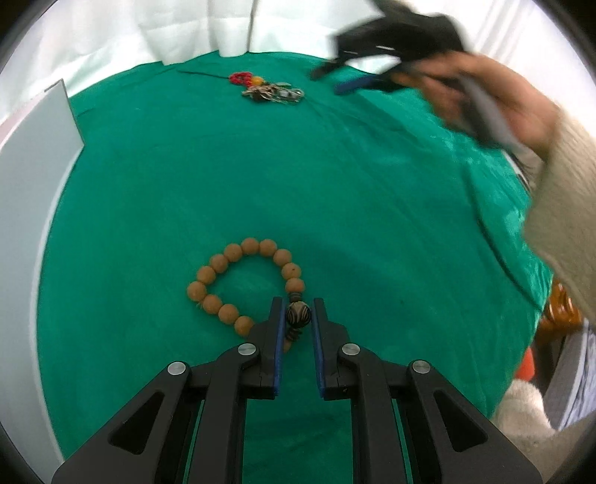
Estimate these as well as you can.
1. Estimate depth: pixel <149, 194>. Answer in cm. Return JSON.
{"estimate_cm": 15}
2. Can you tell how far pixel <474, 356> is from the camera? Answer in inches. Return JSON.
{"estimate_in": 5}
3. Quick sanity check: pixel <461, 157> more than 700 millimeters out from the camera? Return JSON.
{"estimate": false}
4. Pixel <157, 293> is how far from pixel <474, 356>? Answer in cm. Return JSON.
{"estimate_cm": 25}
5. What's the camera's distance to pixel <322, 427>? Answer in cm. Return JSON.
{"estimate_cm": 10}
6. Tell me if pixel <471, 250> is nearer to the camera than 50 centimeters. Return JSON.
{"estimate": true}
